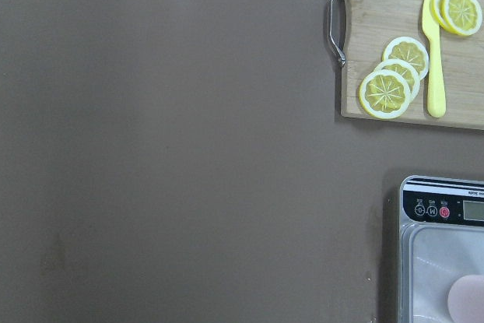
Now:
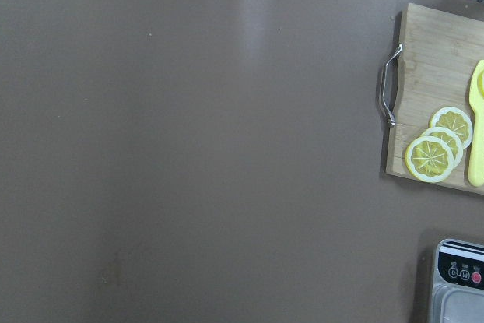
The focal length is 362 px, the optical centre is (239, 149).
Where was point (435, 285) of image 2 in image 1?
[401, 225]
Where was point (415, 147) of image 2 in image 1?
[368, 83]
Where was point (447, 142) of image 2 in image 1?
[402, 74]
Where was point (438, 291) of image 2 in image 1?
[405, 231]
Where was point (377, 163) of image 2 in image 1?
[331, 107]
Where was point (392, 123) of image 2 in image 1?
[343, 61]
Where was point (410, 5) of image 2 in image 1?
out of view
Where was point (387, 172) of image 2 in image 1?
[343, 114]
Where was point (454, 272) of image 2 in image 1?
[420, 210]
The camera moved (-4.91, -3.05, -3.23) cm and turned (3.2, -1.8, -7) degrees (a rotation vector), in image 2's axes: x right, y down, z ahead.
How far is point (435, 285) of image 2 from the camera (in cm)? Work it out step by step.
Same point in image 1: (401, 225)
Lens distortion: small
With the camera's turn undone = (401, 225) rotated by (-3.2, 1.8, 7) degrees = (405, 268)
Shift in x = 405 - 435 = -30 px
Pixels from centre = 405 - 239 = 166 px
Depth = (focal length * move right - pixels from centre * move ahead) / shift = (362 * (-4.91) - 166 * (-3.23)) / (-30) = (-1777.42 - (-536.18)) / (-30) = -1241.24 / (-30) = 41.4 cm
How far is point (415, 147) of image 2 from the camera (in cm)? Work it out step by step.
Same point in image 1: (368, 83)
Lens distortion: small
With the camera's turn undone = (368, 83) rotated by (-3.2, 1.8, 7) degrees = (386, 120)
Shift in x = 386 - 415 = -29 px
Pixels from centre = 386 - 239 = 147 px
Depth = (focal length * move right - pixels from centre * move ahead) / shift = (362 * (-4.91) - 147 * (-3.23)) / (-29) = (-1777.42 - (-474.81)) / (-29) = -1302.61 / (-29) = 44.9 cm
